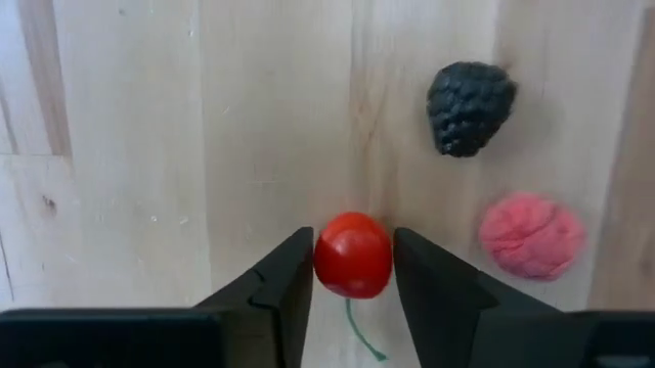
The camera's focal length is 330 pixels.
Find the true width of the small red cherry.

1.0 in

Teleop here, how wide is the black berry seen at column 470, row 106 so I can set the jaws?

0.9 in

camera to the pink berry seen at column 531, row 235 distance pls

3.6 in

